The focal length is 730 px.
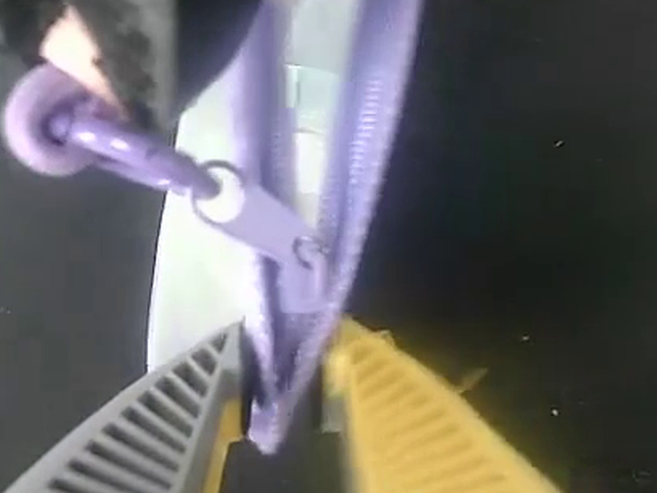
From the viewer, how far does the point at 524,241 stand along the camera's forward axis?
0.675 ft

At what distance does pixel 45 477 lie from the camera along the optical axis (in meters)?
0.09

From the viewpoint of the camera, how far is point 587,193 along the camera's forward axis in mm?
197

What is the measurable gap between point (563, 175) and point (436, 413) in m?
0.12

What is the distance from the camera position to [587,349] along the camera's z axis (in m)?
0.19

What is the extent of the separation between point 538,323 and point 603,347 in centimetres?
1.9

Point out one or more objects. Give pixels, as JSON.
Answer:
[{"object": "metal ring", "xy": [217, 190]}, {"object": "slider", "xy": [306, 252]}]

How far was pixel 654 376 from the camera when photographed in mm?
177

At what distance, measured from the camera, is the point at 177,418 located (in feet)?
0.35

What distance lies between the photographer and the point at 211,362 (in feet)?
0.41

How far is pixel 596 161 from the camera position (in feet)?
0.65

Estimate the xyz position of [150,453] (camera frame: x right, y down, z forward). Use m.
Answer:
(-0.024, 0.028, 0.099)

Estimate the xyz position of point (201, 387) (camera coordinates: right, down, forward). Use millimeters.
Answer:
(-20, 22, 116)
